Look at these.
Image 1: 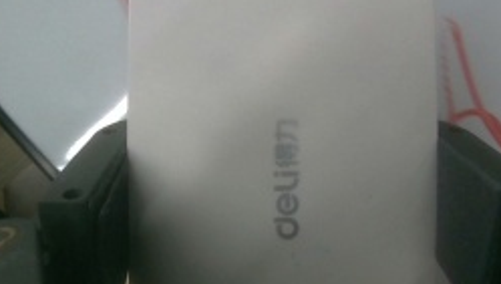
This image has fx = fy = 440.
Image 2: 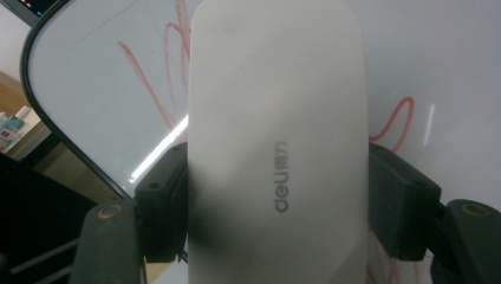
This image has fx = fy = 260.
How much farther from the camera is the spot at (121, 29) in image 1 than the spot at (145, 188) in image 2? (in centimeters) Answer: 4.0
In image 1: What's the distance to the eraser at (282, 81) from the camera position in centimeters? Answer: 8.4
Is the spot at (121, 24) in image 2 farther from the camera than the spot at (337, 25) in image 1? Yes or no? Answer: yes
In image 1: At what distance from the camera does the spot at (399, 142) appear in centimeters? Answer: 8.6
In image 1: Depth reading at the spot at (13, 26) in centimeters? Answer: 10.6
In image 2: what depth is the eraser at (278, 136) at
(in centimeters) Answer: 8.4
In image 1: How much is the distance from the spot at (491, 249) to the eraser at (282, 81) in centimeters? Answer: 4.5
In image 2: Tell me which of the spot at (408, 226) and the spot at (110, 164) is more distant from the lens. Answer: spot at (110, 164)
